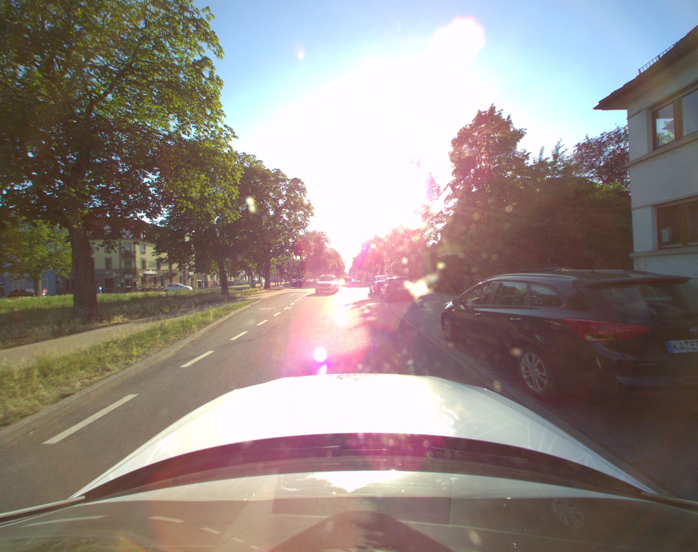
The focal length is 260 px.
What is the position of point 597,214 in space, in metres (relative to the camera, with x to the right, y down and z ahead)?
(12.12, -2.94, 12.98)

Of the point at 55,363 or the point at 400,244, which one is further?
the point at 400,244

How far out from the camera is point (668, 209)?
8218 millimetres

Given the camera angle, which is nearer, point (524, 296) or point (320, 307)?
point (524, 296)

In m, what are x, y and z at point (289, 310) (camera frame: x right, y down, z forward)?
(-3.01, 1.67, 12.22)

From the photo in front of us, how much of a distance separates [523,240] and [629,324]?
45.2ft

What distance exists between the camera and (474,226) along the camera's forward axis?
17.7 meters

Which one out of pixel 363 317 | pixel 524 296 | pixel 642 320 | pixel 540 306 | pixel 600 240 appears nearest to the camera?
pixel 642 320

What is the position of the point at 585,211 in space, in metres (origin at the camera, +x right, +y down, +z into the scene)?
(11.59, -3.11, 13.05)

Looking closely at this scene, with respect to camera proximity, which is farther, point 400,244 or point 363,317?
point 400,244

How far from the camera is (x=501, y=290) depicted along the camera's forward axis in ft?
13.4

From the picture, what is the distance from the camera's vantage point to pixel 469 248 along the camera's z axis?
1481 cm

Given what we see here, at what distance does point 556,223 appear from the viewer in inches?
509

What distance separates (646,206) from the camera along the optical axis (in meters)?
8.25

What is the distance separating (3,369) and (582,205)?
19.7m

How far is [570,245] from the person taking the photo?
565 inches

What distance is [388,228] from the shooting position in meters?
33.8

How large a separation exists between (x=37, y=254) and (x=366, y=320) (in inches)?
1426

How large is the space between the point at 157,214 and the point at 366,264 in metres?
56.2

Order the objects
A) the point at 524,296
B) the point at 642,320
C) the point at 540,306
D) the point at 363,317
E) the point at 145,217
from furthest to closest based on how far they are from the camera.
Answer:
1. the point at 145,217
2. the point at 363,317
3. the point at 524,296
4. the point at 540,306
5. the point at 642,320

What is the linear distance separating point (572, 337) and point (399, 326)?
17.5 ft

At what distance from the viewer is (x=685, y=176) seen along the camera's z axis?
7.29m

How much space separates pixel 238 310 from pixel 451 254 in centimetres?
1200
